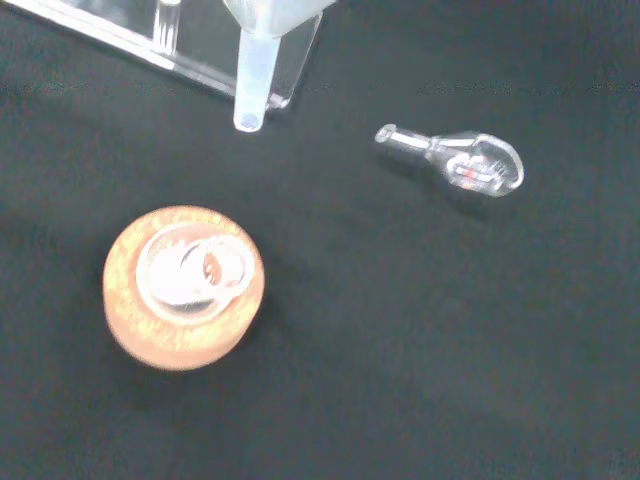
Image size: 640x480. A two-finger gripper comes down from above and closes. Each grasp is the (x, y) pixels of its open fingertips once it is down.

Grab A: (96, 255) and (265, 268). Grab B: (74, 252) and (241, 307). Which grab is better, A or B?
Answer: A

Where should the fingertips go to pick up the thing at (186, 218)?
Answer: [[96, 265], [263, 313]]

